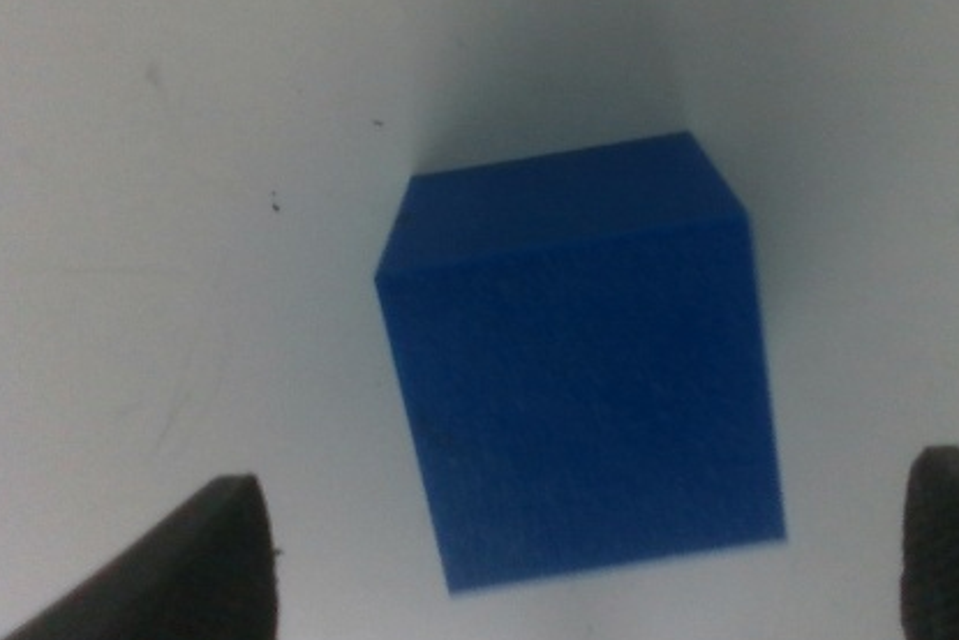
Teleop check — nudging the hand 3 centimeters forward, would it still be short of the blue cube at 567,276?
No.
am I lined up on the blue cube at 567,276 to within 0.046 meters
Yes.
